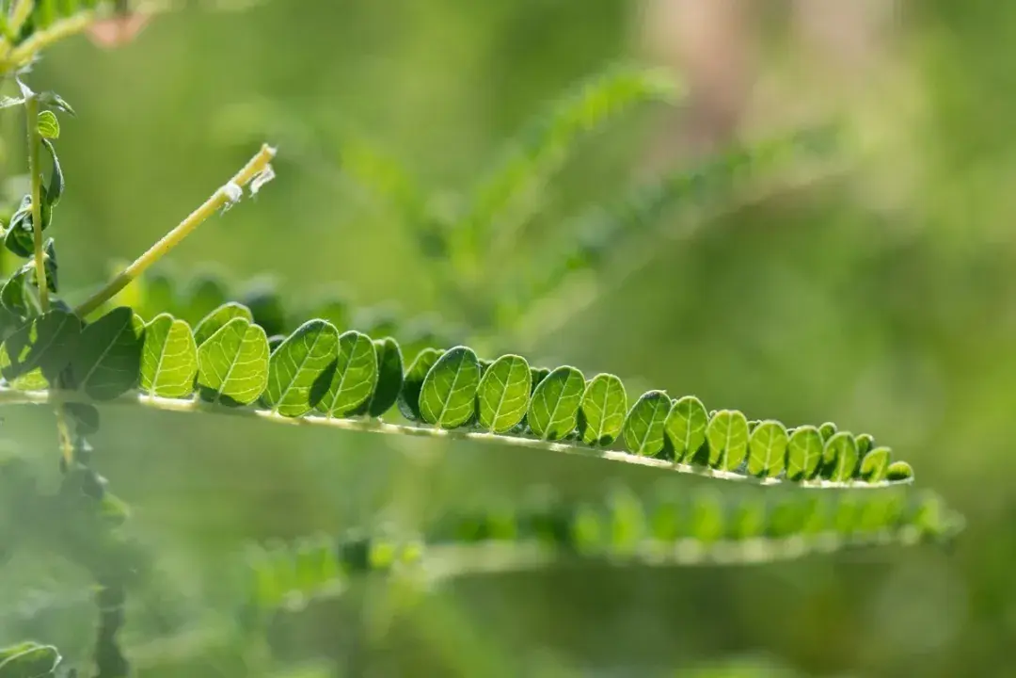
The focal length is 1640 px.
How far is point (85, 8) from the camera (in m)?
0.263
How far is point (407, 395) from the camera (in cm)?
25.2
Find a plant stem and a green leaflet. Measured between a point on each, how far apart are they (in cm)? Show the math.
Plant stem: pixel (37, 199), depth: about 22.0 cm
Green leaflet: pixel (302, 369), depth: about 24.0 cm
Offset in the image plane: about 4.1 cm
Depth offset = 24.0 - 22.0 = 2.0 cm
Straight-line distance = sqrt(offset in the image plane^2 + depth offset^2) = sqrt(4.1^2 + 2.0^2) = 4.6 cm
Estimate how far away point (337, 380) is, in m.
0.244
